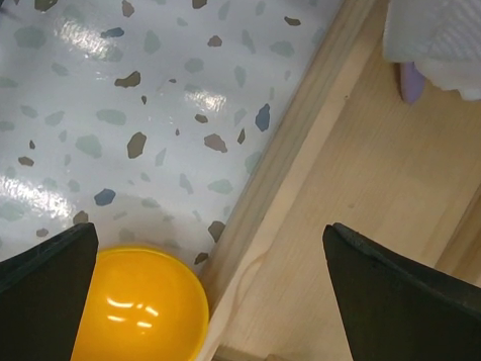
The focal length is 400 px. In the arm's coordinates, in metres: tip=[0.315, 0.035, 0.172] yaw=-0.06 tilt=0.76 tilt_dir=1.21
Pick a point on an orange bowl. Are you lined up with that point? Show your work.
Orange bowl: at (134, 321)
Going straight down, the gripper lands at: (153, 171)
Error right in the image: about -0.019 m
Error up in the image: about -0.110 m
Image right, in the arm's axes = (cos(yaw), sin(yaw)) = (cos(-0.06), sin(-0.06)) = (0.998, -0.060)
Image up, in the arm's axes = (-sin(yaw), cos(yaw)) = (0.060, 0.998)
Move = error right * image right + error up * image up = -0.019 * (0.998, -0.060) + (-0.110) * (0.060, 0.998) = (-0.026, -0.109) m
New position = tip + move = (0.315, 0.035) + (-0.026, -0.109) = (0.289, -0.074) m
Length of the move = sqrt((-0.026)^2 + (-0.109)^2) = 0.112 m
Lined up (within 0.02 m)? 0.112 >= 0.02, so no
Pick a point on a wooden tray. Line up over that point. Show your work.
Wooden tray: at (366, 165)
Going straight down, the gripper lands at: (153, 171)
Error right in the image: about 0.185 m
Error up in the image: about -0.001 m
Image right, in the arm's axes = (cos(yaw), sin(yaw)) = (cos(-0.06), sin(-0.06)) = (0.998, -0.060)
Image up, in the arm's axes = (-sin(yaw), cos(yaw)) = (0.060, 0.998)
Move = error right * image right + error up * image up = 0.185 * (0.998, -0.060) + (-0.001) * (0.060, 0.998) = (0.185, -0.012) m
New position = tip + move = (0.315, 0.035) + (0.185, -0.012) = (0.500, 0.023) m
Length of the move = sqrt(0.185^2 + (-0.012)^2) = 0.185 m
Lined up to begin with (within 0.02 m)? 0.185 >= 0.02, so no
